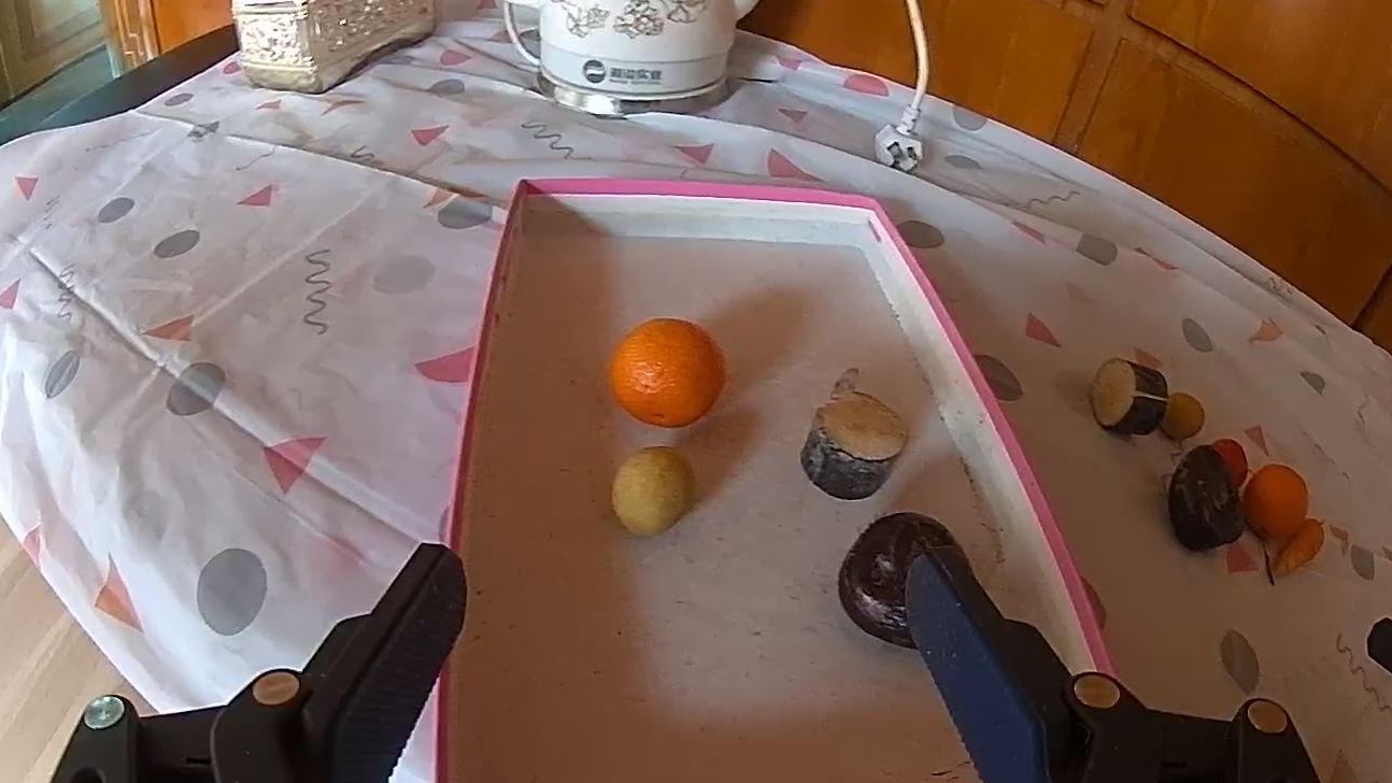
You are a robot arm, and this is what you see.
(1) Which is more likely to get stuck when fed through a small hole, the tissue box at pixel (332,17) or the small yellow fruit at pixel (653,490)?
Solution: the tissue box
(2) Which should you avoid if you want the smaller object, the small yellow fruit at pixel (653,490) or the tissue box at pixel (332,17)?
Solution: the tissue box
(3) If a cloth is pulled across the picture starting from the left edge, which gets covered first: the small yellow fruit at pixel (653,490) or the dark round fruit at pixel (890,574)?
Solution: the small yellow fruit
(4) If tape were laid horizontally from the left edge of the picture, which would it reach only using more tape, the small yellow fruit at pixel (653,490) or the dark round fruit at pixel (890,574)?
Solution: the dark round fruit
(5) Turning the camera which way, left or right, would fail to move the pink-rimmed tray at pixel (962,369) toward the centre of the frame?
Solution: left
